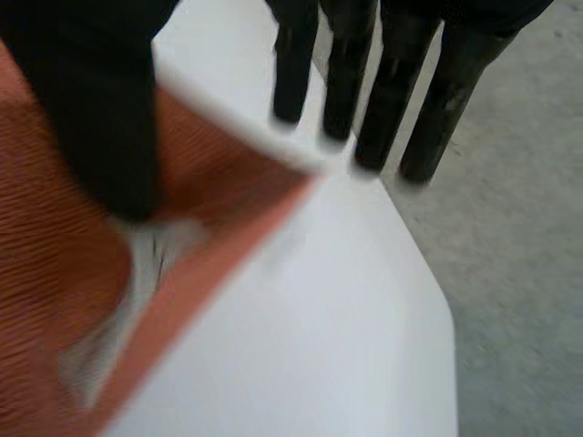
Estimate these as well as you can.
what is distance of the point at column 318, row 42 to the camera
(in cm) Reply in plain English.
The point at column 318, row 42 lies at roughly 51.6 centimeters from the camera.
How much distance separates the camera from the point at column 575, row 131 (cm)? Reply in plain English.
Relative to the camera, the point at column 575, row 131 sits at a depth of 43.4 centimeters.
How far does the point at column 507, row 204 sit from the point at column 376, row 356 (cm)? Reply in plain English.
The distance of the point at column 376, row 356 from the point at column 507, row 204 is about 33.9 centimeters.
